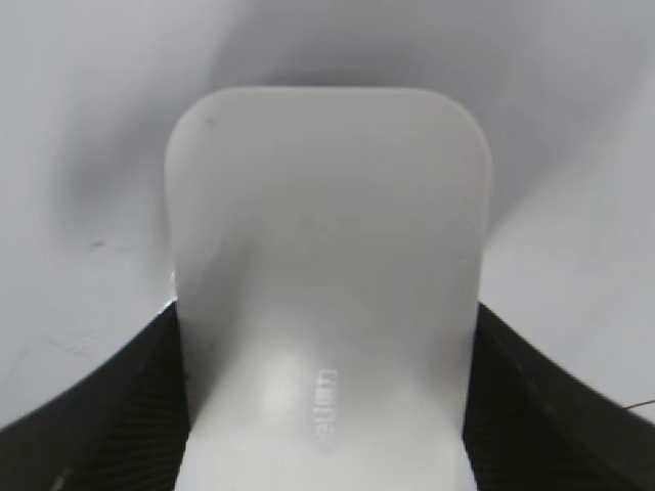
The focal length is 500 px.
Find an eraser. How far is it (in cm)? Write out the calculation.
Position in the image: (328, 256)
Edges: (176, 288), (477, 288)
Size in pixels = 477 - 176 = 301 px
True size ~ 6.0 cm
Depth = focal length * true size / size in pixels = 500 * 6.0 / 301 = 10.0 cm
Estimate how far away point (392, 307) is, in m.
0.100
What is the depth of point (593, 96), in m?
0.132
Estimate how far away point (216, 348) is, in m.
0.103
